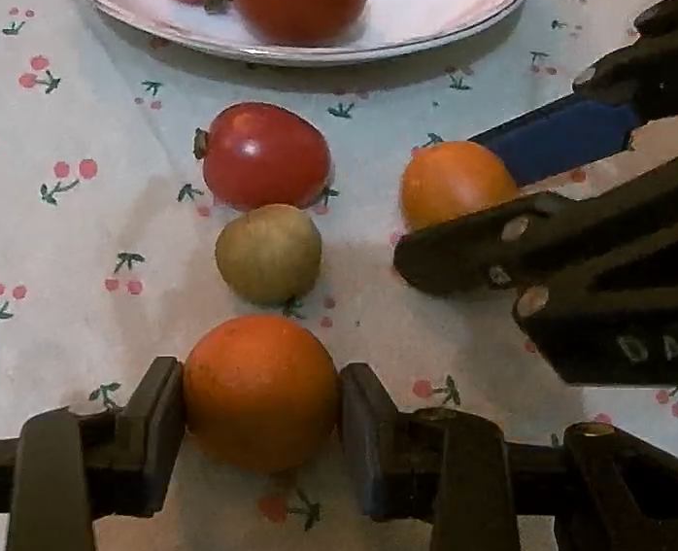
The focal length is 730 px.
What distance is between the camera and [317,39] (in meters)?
0.211

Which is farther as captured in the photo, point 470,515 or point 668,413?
point 668,413

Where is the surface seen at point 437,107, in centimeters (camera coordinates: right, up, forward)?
(3.3, 5.4, 22.9)

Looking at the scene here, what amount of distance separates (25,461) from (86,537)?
0.020 meters

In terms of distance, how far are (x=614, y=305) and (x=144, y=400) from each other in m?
0.079

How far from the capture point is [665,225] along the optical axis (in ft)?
0.373

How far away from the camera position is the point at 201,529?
157 mm

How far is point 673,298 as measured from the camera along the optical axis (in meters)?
0.096

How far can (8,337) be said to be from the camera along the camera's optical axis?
0.564 ft

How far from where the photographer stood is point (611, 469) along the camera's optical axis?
0.087m

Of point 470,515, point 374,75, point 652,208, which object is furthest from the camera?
point 374,75

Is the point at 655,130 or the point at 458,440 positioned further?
the point at 655,130

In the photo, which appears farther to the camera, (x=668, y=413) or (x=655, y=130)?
(x=655, y=130)

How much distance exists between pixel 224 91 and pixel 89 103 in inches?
1.70

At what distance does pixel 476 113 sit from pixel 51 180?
0.443ft

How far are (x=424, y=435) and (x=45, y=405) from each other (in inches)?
3.97

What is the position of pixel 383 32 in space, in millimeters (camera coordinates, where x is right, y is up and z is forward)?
(16, 82, 236)

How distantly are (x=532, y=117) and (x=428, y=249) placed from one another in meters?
0.045

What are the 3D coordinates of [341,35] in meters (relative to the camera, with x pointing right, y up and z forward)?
(0.002, 0.074, 0.215)

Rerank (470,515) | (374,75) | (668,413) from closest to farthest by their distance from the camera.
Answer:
(470,515), (668,413), (374,75)

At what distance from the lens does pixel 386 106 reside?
22.6 cm

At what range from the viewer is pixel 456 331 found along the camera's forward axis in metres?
0.191

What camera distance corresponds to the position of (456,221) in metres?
0.164
